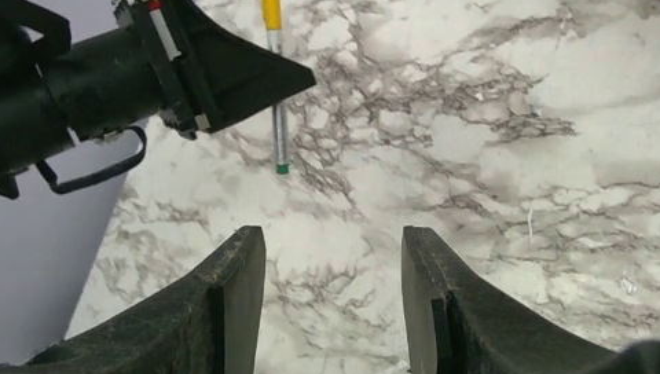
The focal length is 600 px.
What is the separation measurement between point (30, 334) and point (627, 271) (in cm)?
70.5

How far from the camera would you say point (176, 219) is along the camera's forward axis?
690mm

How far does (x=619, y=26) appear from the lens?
43.6cm

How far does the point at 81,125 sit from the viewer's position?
348 mm

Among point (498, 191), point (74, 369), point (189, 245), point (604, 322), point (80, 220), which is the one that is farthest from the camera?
point (80, 220)

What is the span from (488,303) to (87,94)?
30.5 centimetres

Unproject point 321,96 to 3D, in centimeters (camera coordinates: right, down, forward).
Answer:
(-0.8, -9.2, 60.7)

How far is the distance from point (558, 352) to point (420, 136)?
1.494ft

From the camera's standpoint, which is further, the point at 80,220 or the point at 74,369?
the point at 80,220

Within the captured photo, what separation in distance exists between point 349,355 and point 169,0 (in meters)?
0.310

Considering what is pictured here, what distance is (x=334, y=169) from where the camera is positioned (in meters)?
0.567

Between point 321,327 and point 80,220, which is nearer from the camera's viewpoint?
point 321,327

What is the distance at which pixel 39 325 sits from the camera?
2.555ft

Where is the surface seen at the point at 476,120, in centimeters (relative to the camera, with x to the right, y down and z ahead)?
(12.2, -5.6, 48.9)

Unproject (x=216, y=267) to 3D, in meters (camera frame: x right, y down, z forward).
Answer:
(-0.021, 0.015, 0.115)

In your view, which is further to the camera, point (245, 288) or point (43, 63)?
point (43, 63)

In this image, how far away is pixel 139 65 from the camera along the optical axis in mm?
349

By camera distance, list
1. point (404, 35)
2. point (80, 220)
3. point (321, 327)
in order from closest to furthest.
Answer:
point (321, 327)
point (404, 35)
point (80, 220)

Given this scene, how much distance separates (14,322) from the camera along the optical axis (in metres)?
0.755

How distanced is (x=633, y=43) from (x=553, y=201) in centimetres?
13.2

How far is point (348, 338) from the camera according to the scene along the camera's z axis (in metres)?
0.504

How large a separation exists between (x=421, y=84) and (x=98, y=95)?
0.290 meters

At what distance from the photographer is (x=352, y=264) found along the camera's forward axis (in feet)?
1.719
